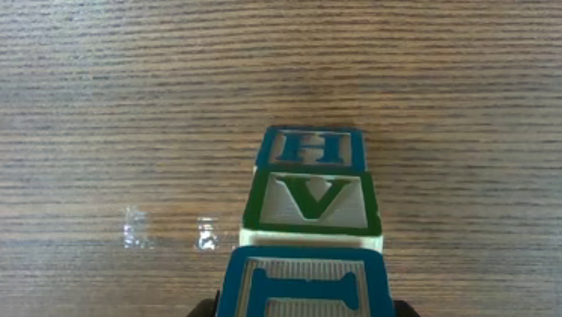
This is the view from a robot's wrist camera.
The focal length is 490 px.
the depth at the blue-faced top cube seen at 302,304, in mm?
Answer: 83 mm
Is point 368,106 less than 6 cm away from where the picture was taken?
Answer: No
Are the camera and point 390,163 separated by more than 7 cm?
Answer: Yes
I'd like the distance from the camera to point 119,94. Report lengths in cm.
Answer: 15.5 cm
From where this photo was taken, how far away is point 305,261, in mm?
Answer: 91 mm
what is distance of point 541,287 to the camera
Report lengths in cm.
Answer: 17.5 cm
